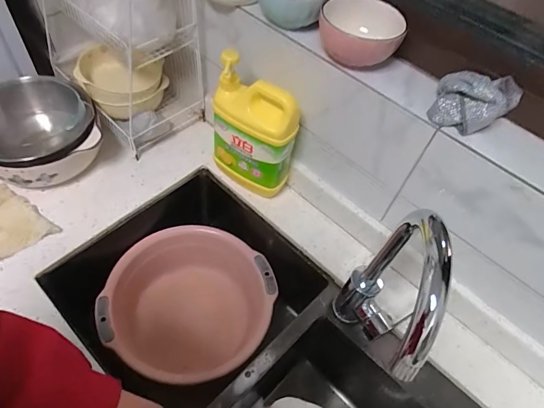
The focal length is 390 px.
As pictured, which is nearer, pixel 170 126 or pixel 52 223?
pixel 52 223

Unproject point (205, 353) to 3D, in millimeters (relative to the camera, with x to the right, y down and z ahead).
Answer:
(-137, 309, 795)

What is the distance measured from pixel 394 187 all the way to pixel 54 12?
735 mm

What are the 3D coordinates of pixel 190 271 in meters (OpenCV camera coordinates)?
(-0.176, 0.145, 0.828)

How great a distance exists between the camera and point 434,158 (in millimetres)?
542

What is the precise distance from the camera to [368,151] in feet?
2.03

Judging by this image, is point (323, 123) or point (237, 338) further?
point (237, 338)

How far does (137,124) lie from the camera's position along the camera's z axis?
0.80 meters

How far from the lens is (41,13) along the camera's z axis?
791mm

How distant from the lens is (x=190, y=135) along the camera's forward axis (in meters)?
0.84

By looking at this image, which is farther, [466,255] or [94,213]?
[94,213]

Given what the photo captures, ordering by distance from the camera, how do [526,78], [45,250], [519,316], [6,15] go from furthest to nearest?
[6,15], [45,250], [519,316], [526,78]

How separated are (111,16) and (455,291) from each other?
71.2 centimetres

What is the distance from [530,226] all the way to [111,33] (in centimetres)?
67.9

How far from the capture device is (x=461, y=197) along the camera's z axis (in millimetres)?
545

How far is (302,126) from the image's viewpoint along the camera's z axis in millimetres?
688

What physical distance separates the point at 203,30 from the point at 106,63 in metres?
0.26

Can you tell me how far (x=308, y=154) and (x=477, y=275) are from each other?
0.34 metres

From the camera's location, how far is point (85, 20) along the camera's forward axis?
0.69 m

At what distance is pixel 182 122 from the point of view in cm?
84.1

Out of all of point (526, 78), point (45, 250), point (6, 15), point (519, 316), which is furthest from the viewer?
point (6, 15)

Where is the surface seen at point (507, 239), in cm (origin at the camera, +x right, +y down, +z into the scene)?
(30.9, 4.7, 53.3)

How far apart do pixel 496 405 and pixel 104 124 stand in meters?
0.84
